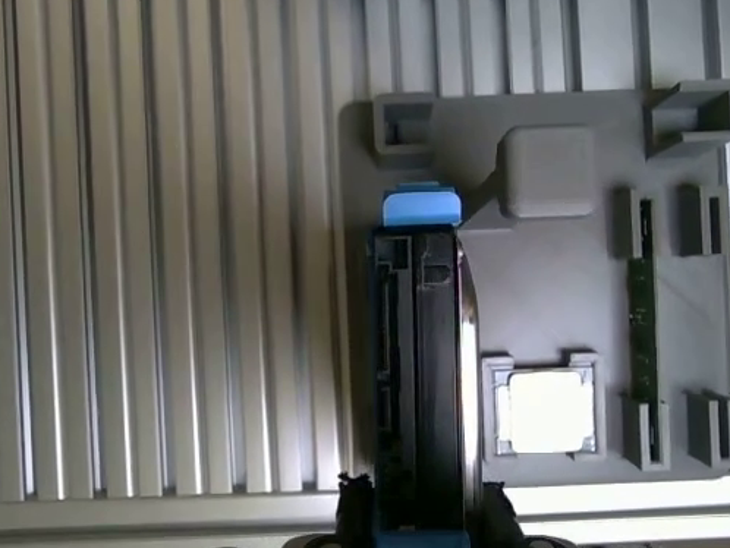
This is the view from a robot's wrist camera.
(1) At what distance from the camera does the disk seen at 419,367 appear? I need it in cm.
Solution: 12.2
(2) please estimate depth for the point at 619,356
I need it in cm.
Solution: 30.6
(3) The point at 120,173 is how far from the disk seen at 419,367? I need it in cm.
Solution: 26.5
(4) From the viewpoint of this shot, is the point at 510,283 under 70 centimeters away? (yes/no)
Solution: Yes
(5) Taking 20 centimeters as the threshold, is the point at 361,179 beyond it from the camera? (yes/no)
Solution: Yes
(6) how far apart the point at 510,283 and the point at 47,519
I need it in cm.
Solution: 29.2
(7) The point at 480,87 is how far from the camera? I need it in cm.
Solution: 32.0
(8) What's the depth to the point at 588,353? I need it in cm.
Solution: 30.0
